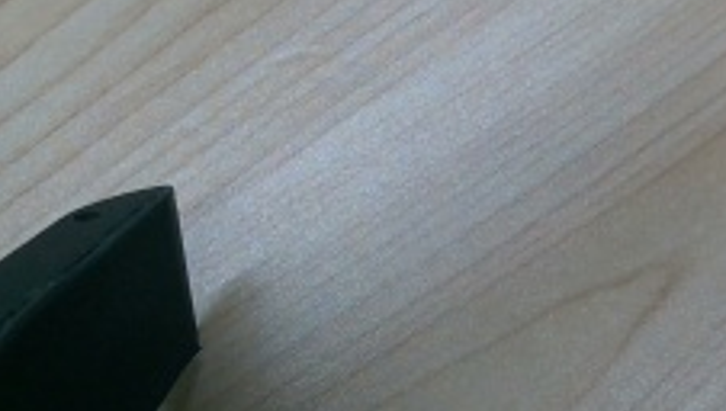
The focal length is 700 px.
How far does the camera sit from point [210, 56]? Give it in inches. ~4.7 inches
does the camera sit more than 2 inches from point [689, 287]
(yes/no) Yes
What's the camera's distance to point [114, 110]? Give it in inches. ~4.6 inches
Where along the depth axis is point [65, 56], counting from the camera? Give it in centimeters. ~12.3 centimeters
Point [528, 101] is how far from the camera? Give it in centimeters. ~10.8 centimeters
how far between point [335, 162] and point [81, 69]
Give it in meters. ~0.046 meters
